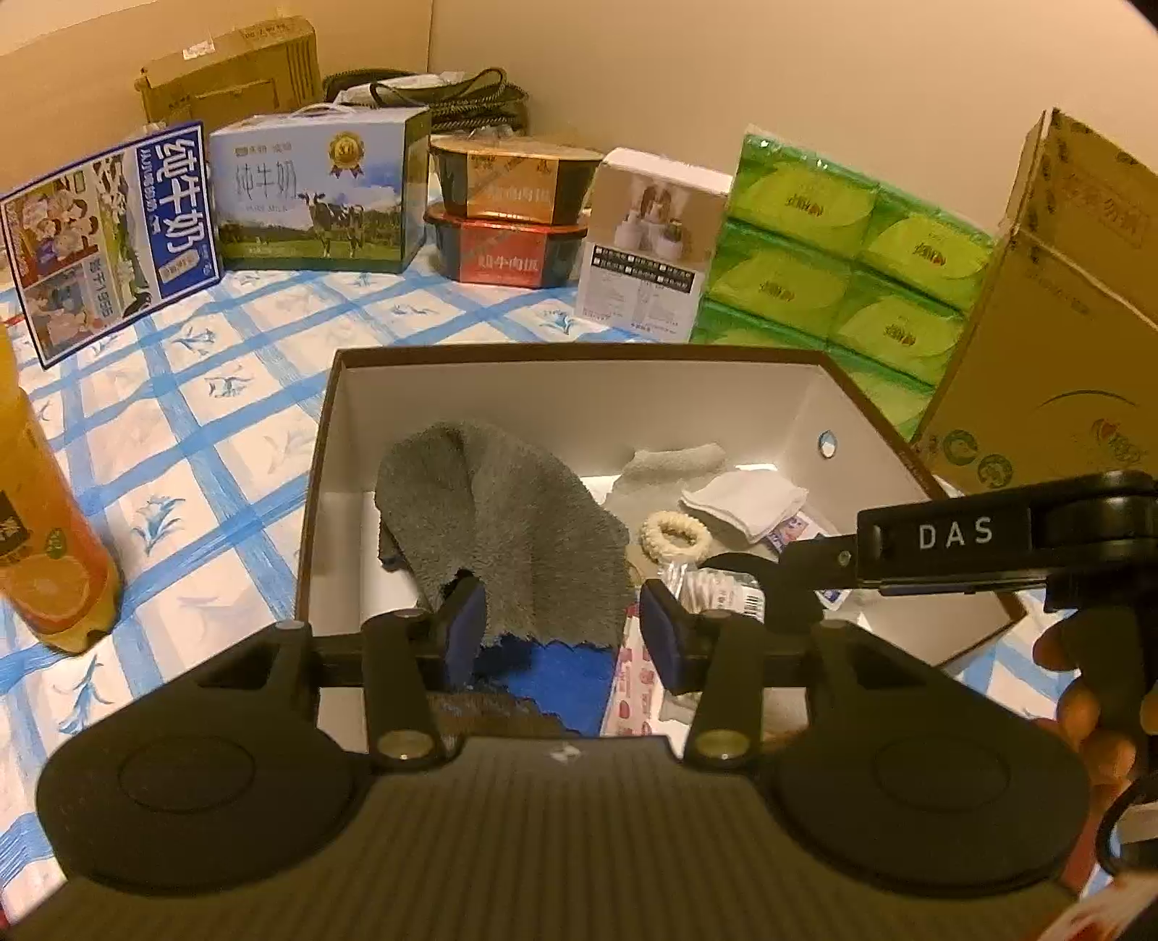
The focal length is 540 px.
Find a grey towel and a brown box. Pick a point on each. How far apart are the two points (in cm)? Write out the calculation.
Grey towel: pixel (468, 498), depth ≈ 27.3 cm
Brown box: pixel (263, 66), depth ≈ 82.7 cm
Gap across the image ≈ 109.3 cm
Depth gap = 82.7 - 27.3 = 55.4 cm
Straight-line distance = √(gap across the image² + depth gap²) = √(109.3² + 55.4²) = 122.5 cm
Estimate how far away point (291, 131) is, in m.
0.50
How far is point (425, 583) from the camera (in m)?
0.25
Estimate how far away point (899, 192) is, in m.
0.38
